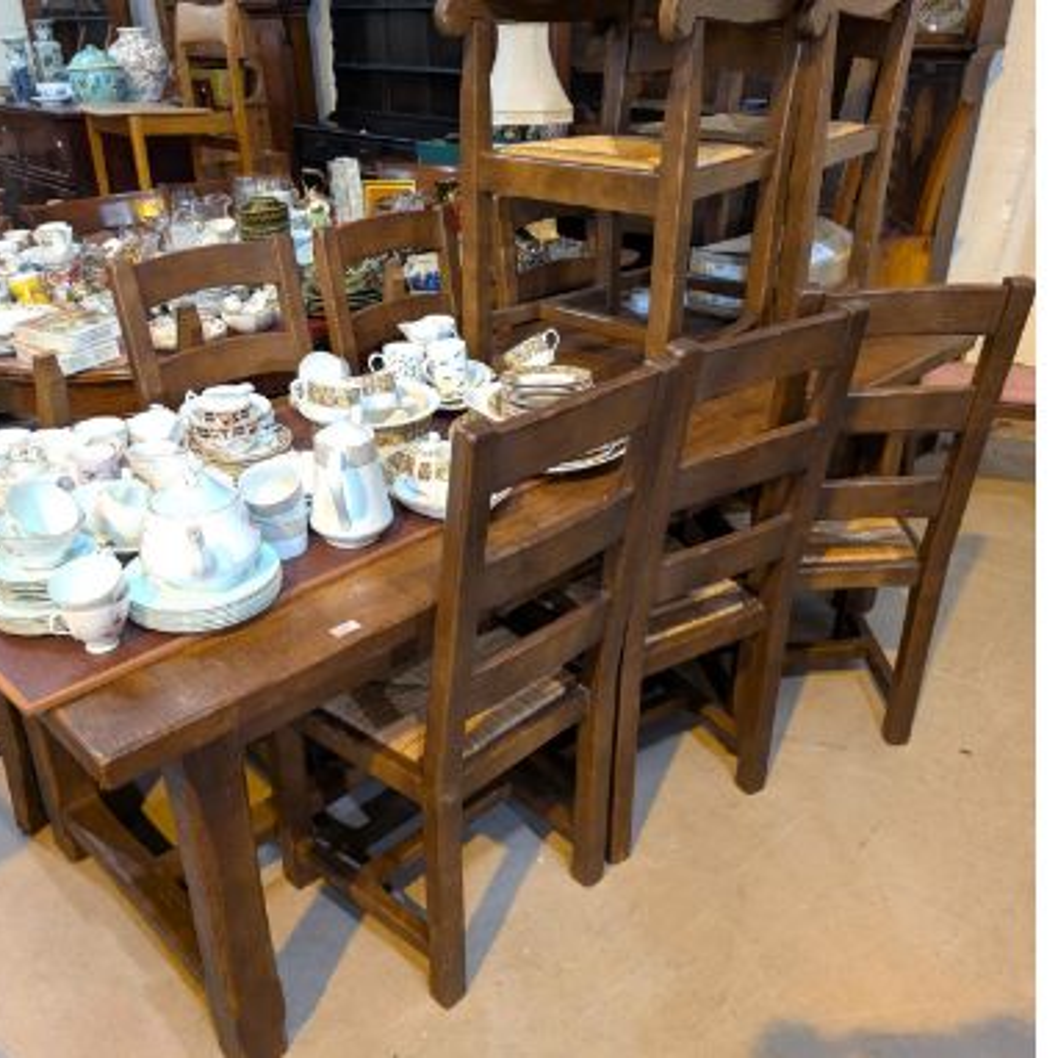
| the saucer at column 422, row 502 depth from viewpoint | 220 centimetres. |
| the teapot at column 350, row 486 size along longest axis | 19 centimetres. |
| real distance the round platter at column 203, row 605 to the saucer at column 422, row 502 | 43 centimetres. |
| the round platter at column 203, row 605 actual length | 21 centimetres. |
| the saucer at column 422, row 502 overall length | 17 centimetres. |
